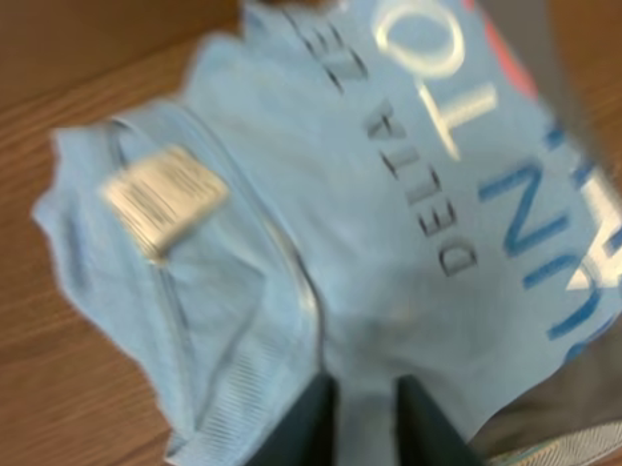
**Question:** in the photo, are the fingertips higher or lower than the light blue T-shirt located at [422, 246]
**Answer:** In the photo, the fingertips appear lower than the light blue T-shirt located at [422, 246].

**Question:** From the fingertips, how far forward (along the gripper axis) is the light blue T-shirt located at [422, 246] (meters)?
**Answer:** 0.083 m or so.

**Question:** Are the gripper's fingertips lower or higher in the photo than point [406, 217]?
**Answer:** The gripper's fingertips are lower in the photo.

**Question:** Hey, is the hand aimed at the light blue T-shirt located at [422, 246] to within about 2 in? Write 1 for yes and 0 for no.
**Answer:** 1

